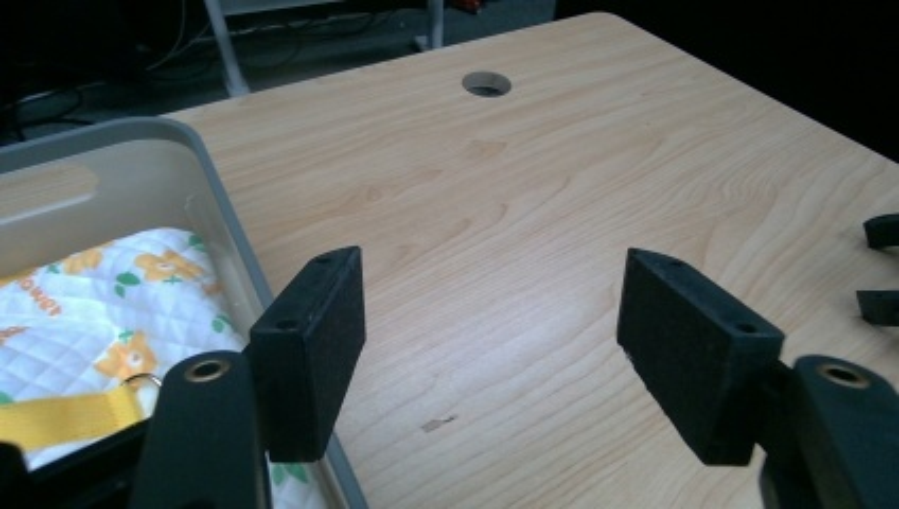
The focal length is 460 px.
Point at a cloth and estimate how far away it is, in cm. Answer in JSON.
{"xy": [117, 308], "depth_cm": 22.8}
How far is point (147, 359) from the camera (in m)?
0.219
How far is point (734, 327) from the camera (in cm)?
7.0
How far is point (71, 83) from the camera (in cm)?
153.4
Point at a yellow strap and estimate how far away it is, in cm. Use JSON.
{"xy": [62, 416], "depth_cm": 18.9}
